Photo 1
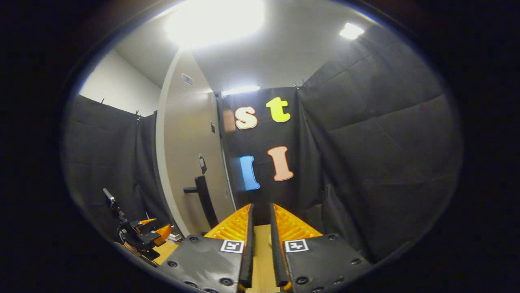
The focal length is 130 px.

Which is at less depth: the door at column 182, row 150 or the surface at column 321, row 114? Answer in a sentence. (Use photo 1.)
Weighing the door at column 182, row 150 against the surface at column 321, row 114 for camera distance, the nearer is the door at column 182, row 150.

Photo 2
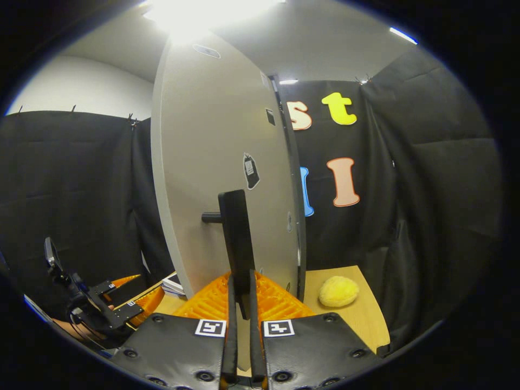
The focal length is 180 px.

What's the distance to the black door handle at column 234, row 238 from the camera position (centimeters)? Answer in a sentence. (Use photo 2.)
Looking through the camera, the black door handle at column 234, row 238 is about 12.3 centimetres away.

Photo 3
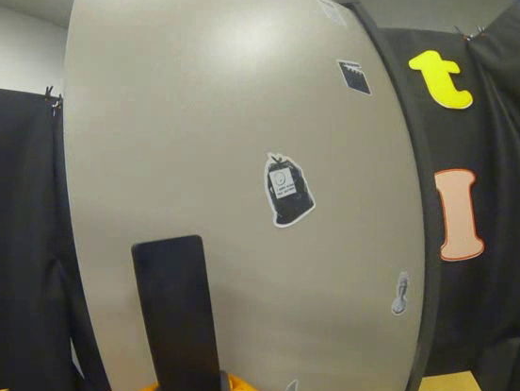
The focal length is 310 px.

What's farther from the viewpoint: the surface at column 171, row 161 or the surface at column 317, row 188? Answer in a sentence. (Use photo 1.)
Ranking the surface at column 171, row 161 and the surface at column 317, row 188 by depth, the farther comes out as the surface at column 317, row 188.

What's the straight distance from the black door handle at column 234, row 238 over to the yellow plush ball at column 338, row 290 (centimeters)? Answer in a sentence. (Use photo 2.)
As the crow flies, the black door handle at column 234, row 238 to the yellow plush ball at column 338, row 290 is 60.8 centimetres.

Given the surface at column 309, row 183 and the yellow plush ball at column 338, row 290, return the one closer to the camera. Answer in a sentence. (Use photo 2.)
Between the surface at column 309, row 183 and the yellow plush ball at column 338, row 290, the lens is nearest to the yellow plush ball at column 338, row 290.

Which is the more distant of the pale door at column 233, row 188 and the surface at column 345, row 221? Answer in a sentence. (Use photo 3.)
Depth comparison of the pale door at column 233, row 188 and the surface at column 345, row 221: the farther is the surface at column 345, row 221.

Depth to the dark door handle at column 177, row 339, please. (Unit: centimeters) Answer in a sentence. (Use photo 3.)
The dark door handle at column 177, row 339 appears at a camera distance of 11.7 centimetres.

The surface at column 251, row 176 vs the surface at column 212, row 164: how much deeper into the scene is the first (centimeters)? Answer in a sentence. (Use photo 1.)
From the camera, the surface at column 251, row 176 is more distant than the surface at column 212, row 164 by 62.3 centimetres.

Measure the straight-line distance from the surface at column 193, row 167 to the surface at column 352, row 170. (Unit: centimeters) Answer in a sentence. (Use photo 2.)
Measured in 3D, the distance from the surface at column 193, row 167 to the surface at column 352, row 170 is 95.9 centimetres.

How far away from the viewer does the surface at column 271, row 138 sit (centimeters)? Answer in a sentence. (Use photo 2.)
Looking through the camera, the surface at column 271, row 138 is about 31.9 centimetres away.

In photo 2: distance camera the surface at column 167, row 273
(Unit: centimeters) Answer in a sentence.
The surface at column 167, row 273 sits 100.9 centimetres from the camera.

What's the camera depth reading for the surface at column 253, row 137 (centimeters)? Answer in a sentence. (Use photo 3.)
The surface at column 253, row 137 lies at roughly 19.6 centimetres from the camera.

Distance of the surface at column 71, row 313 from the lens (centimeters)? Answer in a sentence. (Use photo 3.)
The distance between the lens and the surface at column 71, row 313 is 87.0 centimetres.

